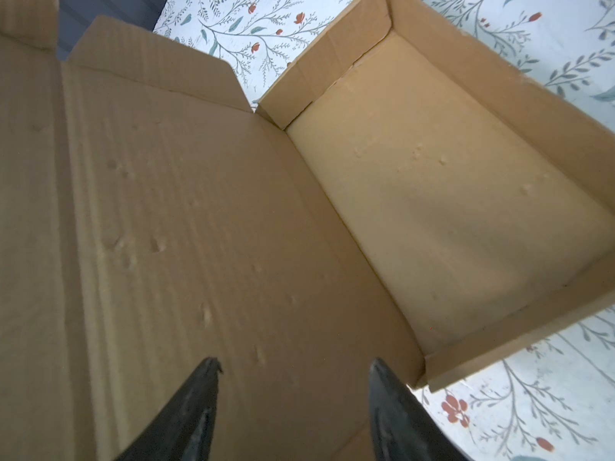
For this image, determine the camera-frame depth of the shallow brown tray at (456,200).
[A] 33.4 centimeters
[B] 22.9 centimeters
[B]
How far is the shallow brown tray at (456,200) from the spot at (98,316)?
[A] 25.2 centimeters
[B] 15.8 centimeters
[A]
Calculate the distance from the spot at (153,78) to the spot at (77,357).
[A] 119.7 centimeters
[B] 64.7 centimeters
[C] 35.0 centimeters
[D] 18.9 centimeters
[D]
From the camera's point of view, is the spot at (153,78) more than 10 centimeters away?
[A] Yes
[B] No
[A]
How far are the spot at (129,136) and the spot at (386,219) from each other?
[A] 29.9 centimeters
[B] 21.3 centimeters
[B]
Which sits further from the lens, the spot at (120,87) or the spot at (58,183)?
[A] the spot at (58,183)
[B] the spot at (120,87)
[B]
